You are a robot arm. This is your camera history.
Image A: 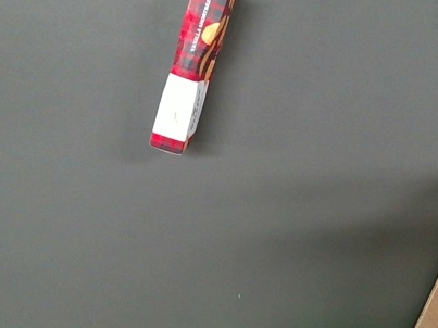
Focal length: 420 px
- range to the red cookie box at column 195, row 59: 49.2 cm
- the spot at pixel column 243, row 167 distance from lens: 62.2 cm
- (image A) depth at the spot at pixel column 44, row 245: 67.0 cm
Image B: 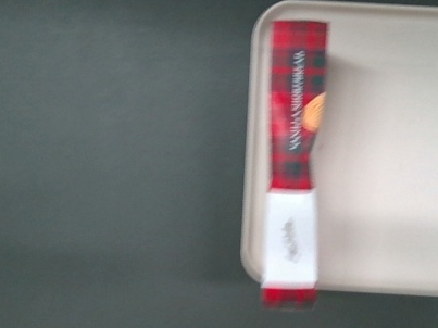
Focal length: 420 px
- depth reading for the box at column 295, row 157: 30.9 cm
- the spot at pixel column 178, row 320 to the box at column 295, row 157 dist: 22.7 cm
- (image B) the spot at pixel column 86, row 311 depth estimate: 43.9 cm
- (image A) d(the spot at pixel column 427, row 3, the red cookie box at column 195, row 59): 32.2 cm
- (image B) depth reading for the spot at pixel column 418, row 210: 39.4 cm
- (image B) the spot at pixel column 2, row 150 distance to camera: 43.6 cm
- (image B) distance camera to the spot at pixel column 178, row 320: 42.9 cm
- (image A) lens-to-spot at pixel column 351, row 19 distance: 56.6 cm
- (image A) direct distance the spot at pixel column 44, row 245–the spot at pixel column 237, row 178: 32.1 cm
